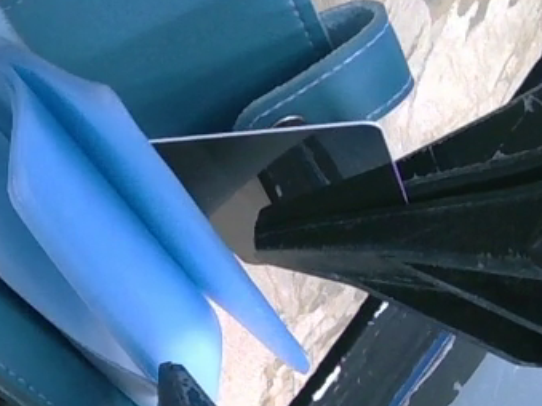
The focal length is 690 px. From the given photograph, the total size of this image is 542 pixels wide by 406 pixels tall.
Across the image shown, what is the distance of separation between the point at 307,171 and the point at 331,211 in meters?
0.014

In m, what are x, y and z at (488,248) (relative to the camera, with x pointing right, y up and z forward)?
(0.042, -0.009, 0.147)

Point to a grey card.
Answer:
(242, 159)

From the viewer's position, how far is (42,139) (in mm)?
112

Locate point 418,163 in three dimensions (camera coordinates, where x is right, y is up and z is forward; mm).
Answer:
(31, 8, 163)

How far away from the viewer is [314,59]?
0.529 ft

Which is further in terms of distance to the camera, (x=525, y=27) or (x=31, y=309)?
(x=525, y=27)

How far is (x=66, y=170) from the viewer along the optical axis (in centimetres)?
11.5

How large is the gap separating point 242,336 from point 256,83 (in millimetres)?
126

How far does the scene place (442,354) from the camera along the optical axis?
36.2cm

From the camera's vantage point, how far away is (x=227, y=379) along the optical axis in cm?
26.2

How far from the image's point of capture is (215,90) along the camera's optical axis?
0.160 m

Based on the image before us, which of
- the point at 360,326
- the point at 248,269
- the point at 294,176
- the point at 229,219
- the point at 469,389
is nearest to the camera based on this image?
the point at 294,176

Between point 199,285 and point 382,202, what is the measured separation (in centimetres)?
5.1

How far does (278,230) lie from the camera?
183 mm

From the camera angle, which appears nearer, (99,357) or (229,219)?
(99,357)

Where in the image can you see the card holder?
(162,15)

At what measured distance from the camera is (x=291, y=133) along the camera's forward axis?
0.145 m

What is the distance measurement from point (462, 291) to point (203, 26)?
8.5cm
